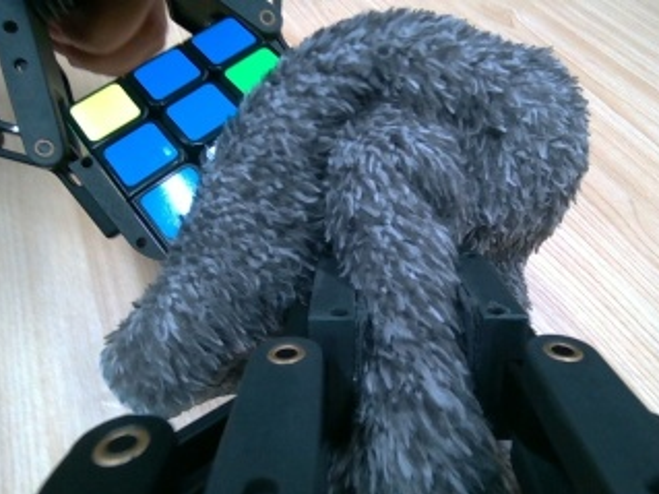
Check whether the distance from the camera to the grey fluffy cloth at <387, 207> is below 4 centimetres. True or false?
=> False.
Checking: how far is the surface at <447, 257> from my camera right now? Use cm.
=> 8.2 centimetres.
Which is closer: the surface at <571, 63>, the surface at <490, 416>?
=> The surface at <490, 416>.
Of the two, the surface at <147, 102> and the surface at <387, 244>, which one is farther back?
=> The surface at <147, 102>.
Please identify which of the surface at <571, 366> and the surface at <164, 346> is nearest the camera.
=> The surface at <571, 366>.
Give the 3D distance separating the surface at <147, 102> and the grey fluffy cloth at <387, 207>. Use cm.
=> 9.2 centimetres.
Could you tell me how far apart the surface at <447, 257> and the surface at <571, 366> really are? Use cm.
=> 2.8 centimetres.
